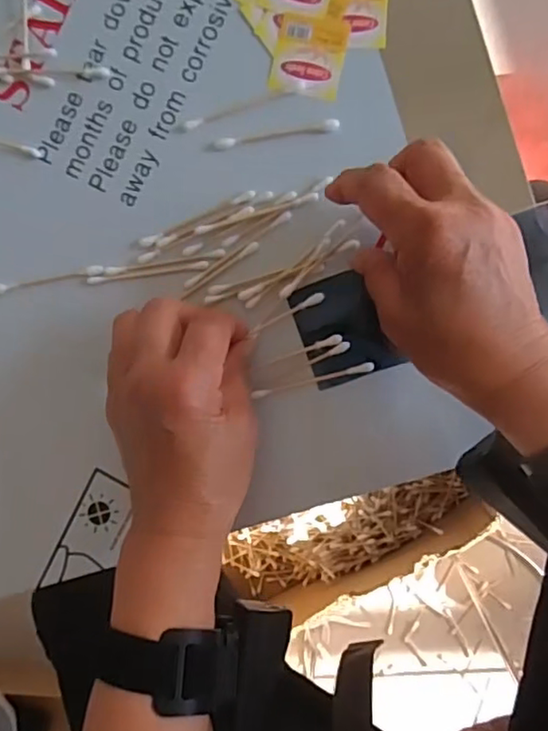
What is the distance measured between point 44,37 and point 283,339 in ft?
0.745

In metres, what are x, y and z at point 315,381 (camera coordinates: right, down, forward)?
(0.024, 0.009, 0.348)

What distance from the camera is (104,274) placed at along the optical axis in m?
0.357

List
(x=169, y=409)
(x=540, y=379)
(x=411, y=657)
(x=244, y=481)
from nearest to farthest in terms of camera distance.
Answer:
(x=540, y=379) < (x=169, y=409) < (x=244, y=481) < (x=411, y=657)

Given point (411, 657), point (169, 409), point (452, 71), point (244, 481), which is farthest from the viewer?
point (411, 657)

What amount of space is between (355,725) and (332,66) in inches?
15.09

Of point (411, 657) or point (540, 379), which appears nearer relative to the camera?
point (540, 379)

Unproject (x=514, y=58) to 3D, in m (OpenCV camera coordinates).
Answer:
(0.319, -0.405, 0.796)

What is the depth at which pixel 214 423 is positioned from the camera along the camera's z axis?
28.5 centimetres

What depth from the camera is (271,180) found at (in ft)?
1.134

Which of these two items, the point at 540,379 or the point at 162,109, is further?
the point at 162,109

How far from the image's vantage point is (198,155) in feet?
1.152

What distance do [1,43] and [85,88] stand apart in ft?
0.186

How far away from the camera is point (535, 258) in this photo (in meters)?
0.335

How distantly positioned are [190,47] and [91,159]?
0.285ft

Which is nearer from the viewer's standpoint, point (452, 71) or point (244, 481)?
point (244, 481)

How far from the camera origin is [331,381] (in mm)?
346

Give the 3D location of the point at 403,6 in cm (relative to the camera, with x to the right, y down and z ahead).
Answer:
(7.3, -20.2, 34.2)

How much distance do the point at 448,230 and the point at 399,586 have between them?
2.116 feet

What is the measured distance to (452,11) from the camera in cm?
33.7

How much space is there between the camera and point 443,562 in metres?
0.779

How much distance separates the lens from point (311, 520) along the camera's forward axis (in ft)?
2.384

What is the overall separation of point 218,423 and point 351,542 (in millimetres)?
477
